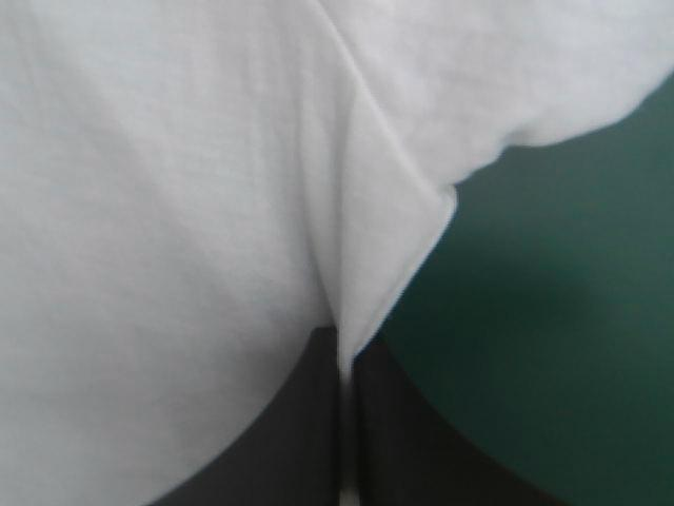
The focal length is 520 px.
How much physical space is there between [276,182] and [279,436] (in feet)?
0.178

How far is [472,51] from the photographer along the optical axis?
0.103 meters

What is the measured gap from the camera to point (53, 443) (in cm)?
13.1

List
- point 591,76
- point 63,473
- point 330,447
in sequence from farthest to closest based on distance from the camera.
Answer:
point 63,473 > point 591,76 > point 330,447

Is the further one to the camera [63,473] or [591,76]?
[63,473]

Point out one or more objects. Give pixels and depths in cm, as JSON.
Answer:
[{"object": "T-shirt", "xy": [170, 211], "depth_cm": 11.5}]

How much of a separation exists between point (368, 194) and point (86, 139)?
0.061m

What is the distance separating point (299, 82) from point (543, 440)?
0.100 metres

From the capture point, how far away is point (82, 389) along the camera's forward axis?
0.127 meters

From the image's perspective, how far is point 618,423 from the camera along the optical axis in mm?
123

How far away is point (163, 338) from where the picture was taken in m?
0.123

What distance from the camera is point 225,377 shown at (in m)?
0.125

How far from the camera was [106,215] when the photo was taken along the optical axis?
116 mm

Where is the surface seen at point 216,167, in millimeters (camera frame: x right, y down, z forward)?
(-26, -13, 113)

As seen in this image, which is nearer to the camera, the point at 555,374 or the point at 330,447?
the point at 330,447

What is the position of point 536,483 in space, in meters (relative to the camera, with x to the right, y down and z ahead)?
(0.049, 0.062, 0.128)

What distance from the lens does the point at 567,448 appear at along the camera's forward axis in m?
0.126

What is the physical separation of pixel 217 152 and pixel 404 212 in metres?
0.042
